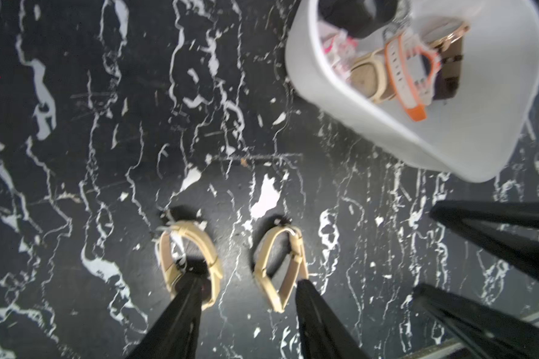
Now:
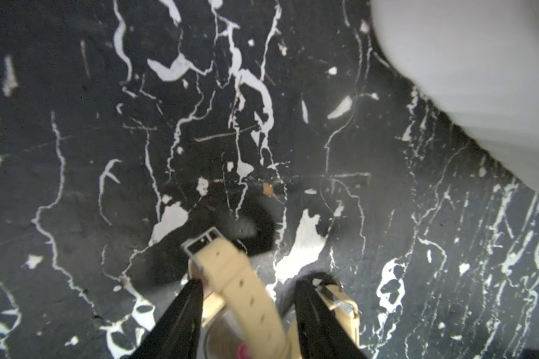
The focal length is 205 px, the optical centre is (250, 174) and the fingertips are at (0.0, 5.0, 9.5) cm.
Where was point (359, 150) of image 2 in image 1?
[293, 141]
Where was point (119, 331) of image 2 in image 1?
[161, 243]
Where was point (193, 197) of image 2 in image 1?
[203, 164]
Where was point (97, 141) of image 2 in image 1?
[159, 135]
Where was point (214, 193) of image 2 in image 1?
[215, 163]
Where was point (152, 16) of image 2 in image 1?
[186, 80]
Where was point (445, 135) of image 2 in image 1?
[345, 133]
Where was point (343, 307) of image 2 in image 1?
[290, 231]
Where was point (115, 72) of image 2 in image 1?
[168, 104]
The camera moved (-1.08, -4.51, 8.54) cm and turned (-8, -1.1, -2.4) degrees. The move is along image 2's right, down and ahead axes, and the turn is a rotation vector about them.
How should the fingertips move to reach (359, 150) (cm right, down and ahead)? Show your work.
Same point in image 1: (293, 141)
Lens distortion: small
Without the rotation = (293, 141) rotated by (8, 1.1, 2.4) degrees = (301, 113)
Disparity in x = 301 - 359 = -58 px
Pixels from centre = 301 - 250 = 51 px
Depth = (focal length × move right - pixels from centre × move ahead) / disparity = (205 × (-1.08) - 51 × 8.54) / (-58) = (-221.4 - 435.54) / (-58) = -656.94 / (-58) = 11.3 cm
Right of the camera = (x - centre x) × depth / focal length = (359 - 250) × 11.3 / 205 = 6.0 cm
Down from the camera = (y - centre y) × depth / focal length = (150 - 174) × 11.3 / 205 = -1.3 cm
Offset = (right, down, depth) - fingertips = (6.0, -1.3, 11.3) - (0.0, 5.0, 9.5) = (6.0, -6.3, 1.8) cm
Between the fingers? no
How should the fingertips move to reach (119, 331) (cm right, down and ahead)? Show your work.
Same point in image 1: (161, 243)
Lens distortion: small
Without the rotation = (161, 243) rotated by (8, 1.1, 2.4) degrees = (167, 208)
Disparity in y = 208 - 331 = -123 px
Pixels from centre = 208 - 174 = 34 px
Depth = (focal length × move down - pixels from centre × move ahead) / disparity = (205 × (-4.51) - 34 × 8.54) / (-123) = (-924.55 - 290.36) / (-123) = -1214.91 / (-123) = 9.9 cm
Right of the camera ≈ -6.3 cm
Down from the camera ≈ 7.1 cm
Offset = (right, down, depth) - fingertips = (-6.3, 7.1, 9.9) - (0.0, 5.0, 9.5) = (-6.3, 2.1, 0.4) cm
Between the fingers? no
